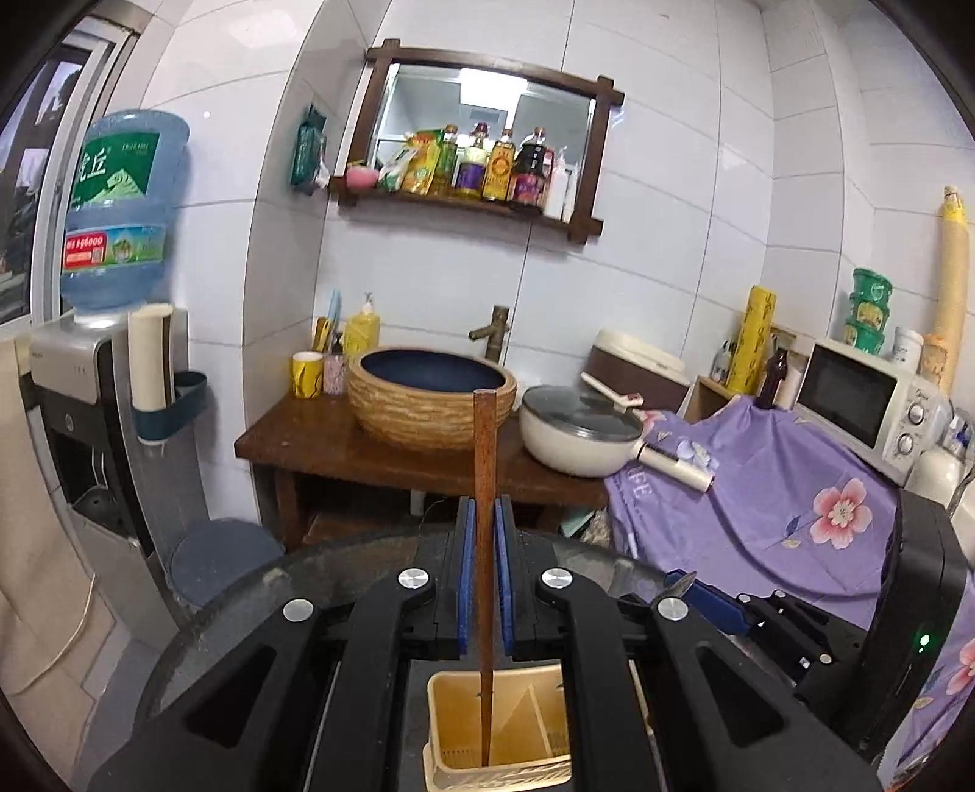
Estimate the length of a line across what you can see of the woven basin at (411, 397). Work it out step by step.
Real size ~ 34.7 cm
Edges: (346, 388), (510, 412)
Size in pixels = sqrt((510 - 346)**2 + (412 - 388)**2) = 166 px
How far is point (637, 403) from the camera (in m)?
0.797
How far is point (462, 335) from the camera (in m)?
1.075
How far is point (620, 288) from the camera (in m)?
1.057
